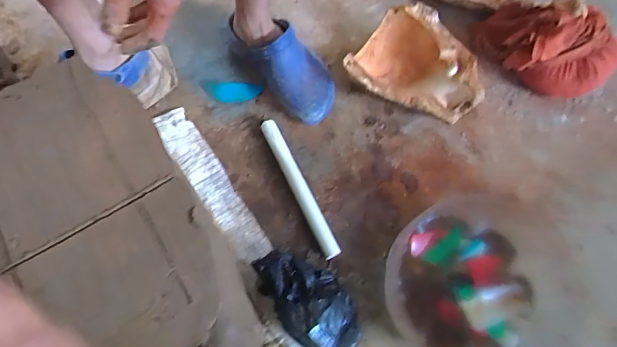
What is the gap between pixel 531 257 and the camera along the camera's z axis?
0.566 m

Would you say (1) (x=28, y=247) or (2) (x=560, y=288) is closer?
(1) (x=28, y=247)

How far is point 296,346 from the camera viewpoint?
0.536 meters

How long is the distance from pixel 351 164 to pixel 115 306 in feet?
1.438

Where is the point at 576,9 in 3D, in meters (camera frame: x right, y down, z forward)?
(0.446, -0.273, 0.643)

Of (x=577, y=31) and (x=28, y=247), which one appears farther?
(x=577, y=31)

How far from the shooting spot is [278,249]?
58.1 cm

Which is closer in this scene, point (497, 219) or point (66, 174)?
point (66, 174)

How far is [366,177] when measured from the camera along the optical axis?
65.8cm

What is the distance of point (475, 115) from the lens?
69.1 cm

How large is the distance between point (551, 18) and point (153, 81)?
714 mm

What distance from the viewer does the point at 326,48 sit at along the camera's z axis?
75.3cm

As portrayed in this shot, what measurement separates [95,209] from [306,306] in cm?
29.0

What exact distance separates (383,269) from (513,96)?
16.37 inches

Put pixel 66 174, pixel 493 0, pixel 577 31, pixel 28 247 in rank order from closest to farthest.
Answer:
pixel 28 247 < pixel 66 174 < pixel 577 31 < pixel 493 0

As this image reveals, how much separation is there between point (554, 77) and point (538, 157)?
15.8cm

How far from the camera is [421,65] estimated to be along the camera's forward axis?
0.697 metres

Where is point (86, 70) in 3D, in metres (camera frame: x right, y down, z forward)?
(-0.265, -0.123, 0.444)

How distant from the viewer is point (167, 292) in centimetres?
34.9

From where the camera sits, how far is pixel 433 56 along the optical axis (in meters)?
0.682

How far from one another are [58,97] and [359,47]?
51.1cm

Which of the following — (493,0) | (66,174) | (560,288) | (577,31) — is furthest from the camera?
(493,0)

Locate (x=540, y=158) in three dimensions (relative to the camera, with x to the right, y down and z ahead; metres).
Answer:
(0.408, -0.026, 0.667)
